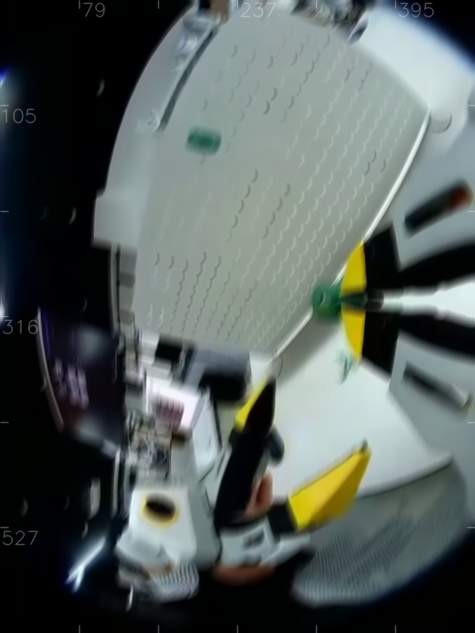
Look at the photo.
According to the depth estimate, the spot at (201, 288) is 38 centimeters from the camera.
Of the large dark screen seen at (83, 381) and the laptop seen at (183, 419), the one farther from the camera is the laptop.
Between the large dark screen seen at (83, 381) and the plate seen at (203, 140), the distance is 77 centimeters.
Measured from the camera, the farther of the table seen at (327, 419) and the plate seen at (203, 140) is the table.
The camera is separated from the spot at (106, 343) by 52 centimeters.
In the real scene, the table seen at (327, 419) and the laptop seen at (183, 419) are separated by 68 centimeters, point to point.
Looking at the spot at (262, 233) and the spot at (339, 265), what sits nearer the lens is the spot at (262, 233).
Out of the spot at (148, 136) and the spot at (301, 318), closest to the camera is the spot at (301, 318).
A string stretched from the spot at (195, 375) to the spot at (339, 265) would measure 261 centimeters.
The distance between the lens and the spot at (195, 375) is 263 centimeters.
